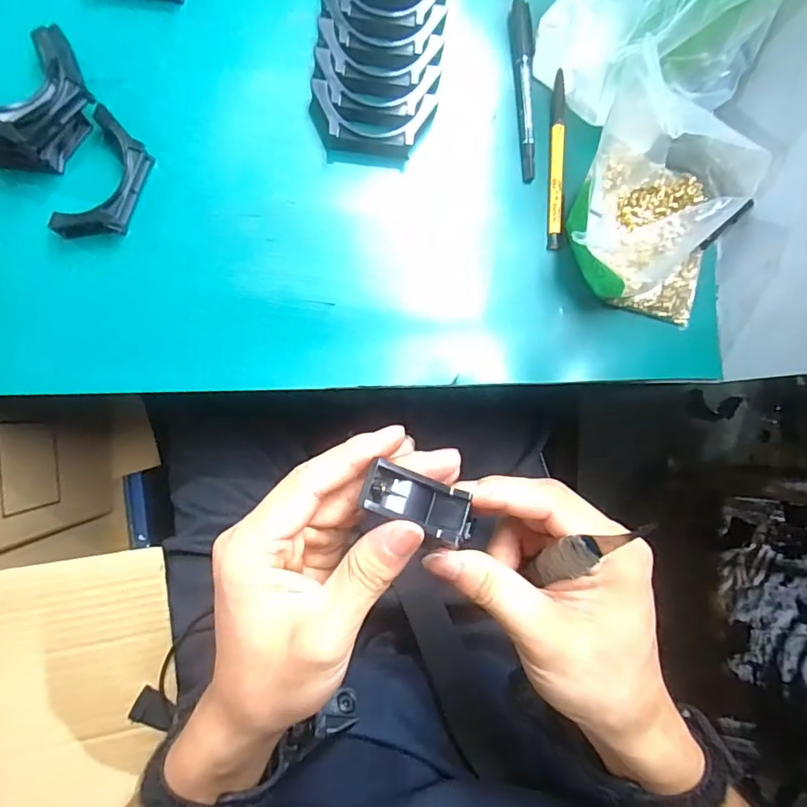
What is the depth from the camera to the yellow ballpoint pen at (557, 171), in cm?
41.0
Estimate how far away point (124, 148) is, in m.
0.361
